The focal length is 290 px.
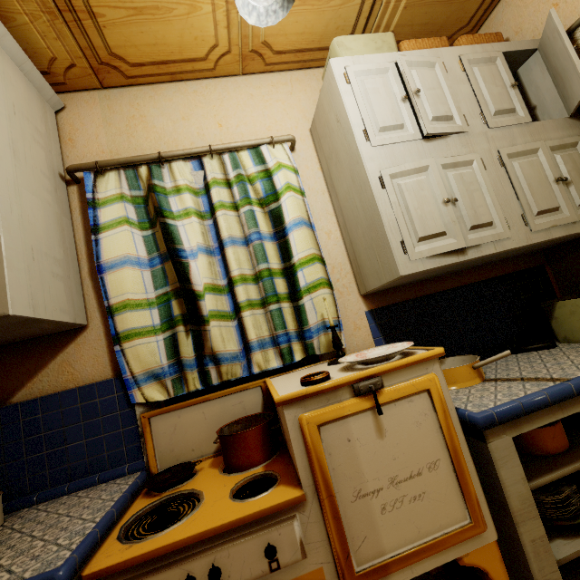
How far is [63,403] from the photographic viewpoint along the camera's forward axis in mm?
1369

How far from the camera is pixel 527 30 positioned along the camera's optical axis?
5.69ft

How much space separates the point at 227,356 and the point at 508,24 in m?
2.65

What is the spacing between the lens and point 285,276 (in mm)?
1618

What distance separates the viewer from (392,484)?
0.92m

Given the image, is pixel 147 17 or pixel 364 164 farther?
pixel 147 17

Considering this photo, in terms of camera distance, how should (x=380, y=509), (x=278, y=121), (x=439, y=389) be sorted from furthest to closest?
(x=278, y=121) → (x=439, y=389) → (x=380, y=509)

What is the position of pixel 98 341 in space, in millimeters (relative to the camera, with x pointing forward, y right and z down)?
(1468, -970, 259)

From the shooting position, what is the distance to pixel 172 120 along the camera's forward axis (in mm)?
1753

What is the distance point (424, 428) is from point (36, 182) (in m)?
1.88

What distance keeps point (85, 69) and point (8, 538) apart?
217 centimetres

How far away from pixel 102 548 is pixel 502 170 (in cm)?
216

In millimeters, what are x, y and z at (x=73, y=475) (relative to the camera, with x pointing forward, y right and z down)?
(1320, -984, 844)

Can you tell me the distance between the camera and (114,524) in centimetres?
100

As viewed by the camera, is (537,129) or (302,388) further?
(537,129)

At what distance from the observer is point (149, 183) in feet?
5.06

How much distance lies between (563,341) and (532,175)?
91 centimetres

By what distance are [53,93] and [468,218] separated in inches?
88.5

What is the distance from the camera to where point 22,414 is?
1.34 meters

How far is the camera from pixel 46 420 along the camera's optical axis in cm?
135

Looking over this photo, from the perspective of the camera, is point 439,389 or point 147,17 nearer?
point 439,389

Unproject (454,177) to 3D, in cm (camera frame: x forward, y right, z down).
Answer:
(135, 77, -53)

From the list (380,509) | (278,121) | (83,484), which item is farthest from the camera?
(278,121)
